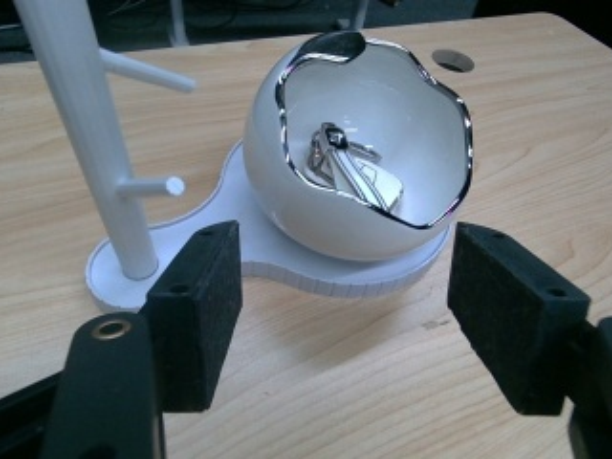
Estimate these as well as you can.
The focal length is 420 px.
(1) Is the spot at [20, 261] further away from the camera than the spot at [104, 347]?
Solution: Yes
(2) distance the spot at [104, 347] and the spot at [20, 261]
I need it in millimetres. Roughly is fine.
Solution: About 230 mm
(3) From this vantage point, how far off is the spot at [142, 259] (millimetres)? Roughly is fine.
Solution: About 223 mm
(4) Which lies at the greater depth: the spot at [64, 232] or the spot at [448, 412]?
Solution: The spot at [64, 232]
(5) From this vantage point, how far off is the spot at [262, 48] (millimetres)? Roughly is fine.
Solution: About 431 mm
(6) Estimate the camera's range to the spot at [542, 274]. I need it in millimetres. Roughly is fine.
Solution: About 76 mm
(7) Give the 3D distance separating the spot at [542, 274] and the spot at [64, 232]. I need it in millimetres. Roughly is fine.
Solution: About 270 mm
